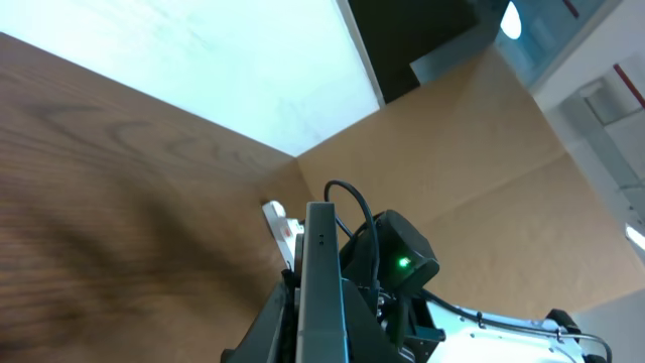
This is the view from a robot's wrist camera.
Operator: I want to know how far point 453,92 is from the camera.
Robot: 1068 millimeters or so.
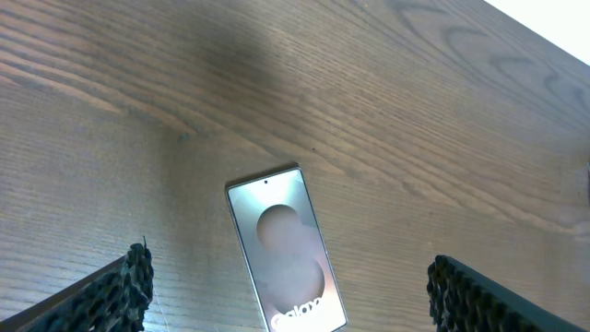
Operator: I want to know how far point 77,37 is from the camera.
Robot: 251 millimeters or so.
